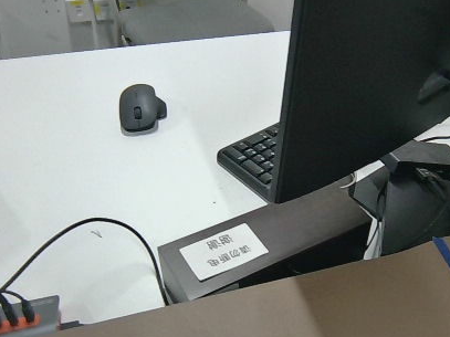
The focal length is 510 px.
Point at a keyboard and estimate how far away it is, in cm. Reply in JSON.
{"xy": [248, 158], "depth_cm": 72.6}
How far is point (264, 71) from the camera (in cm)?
93.0
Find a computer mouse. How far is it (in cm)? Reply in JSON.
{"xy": [142, 108], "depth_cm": 78.0}
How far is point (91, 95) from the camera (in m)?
0.847
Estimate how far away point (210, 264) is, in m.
0.515
